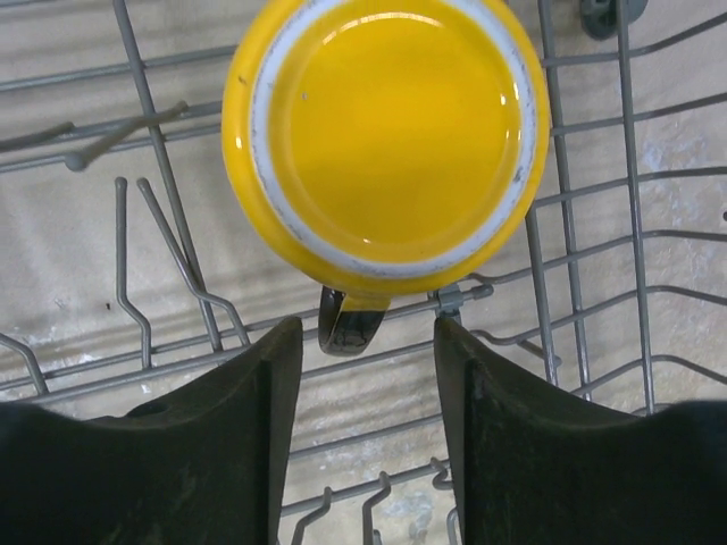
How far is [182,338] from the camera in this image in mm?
223

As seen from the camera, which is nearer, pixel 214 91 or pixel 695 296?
pixel 214 91

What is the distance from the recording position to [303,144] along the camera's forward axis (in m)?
0.105

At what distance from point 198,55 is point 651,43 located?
23.3cm

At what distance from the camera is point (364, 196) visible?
110 mm

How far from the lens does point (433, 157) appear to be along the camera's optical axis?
11.1 centimetres

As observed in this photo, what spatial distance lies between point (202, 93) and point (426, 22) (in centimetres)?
13.7

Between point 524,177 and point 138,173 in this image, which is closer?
point 524,177

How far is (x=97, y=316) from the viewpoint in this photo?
0.710ft

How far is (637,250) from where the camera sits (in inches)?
9.01

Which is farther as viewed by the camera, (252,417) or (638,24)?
(638,24)

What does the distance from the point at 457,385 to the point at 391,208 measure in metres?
0.046

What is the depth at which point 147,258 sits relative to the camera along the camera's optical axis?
0.214 m

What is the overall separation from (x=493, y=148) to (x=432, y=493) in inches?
8.90

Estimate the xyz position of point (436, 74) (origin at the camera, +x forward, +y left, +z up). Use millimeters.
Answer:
(108, -16, 50)

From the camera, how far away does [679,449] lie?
0.036 m

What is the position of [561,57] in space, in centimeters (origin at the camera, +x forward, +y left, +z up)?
(21.7, -9.4, 10.9)

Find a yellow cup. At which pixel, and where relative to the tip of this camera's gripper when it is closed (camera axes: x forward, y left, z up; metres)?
[386,136], offset (-0.042, -0.005, 0.050)
